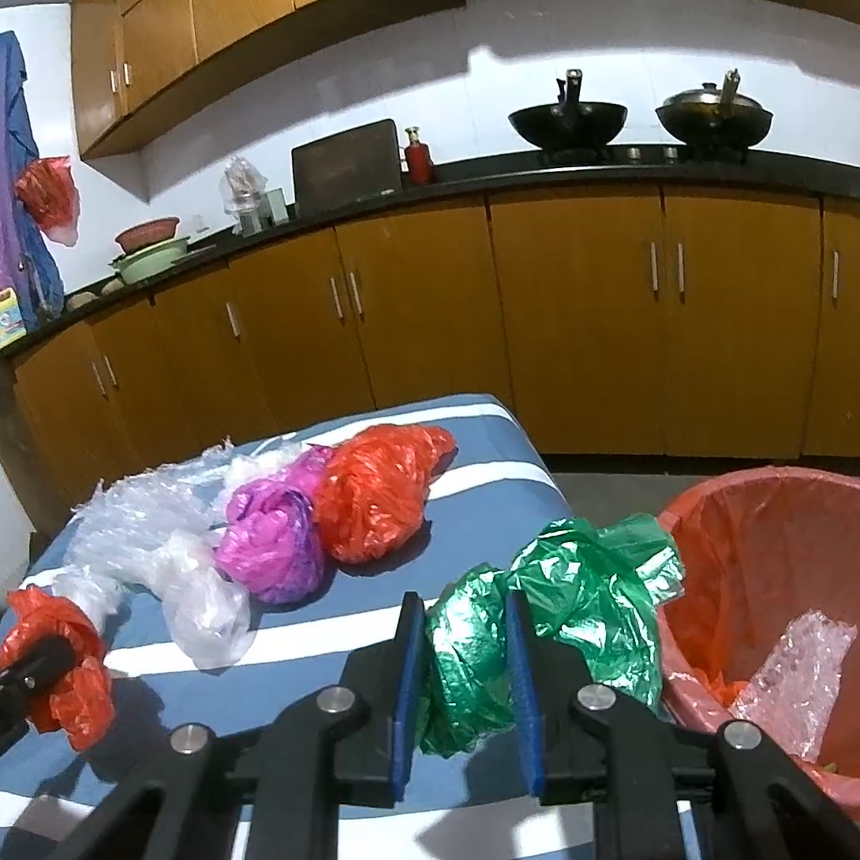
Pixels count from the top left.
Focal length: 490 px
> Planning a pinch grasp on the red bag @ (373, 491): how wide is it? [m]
Looks like 0.070m.
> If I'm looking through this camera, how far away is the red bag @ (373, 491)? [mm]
I'd estimate 299mm.
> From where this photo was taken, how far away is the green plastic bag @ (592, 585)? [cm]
It's about 12.2cm away.
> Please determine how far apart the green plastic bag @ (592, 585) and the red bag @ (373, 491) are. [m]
Around 0.200m, point to point.
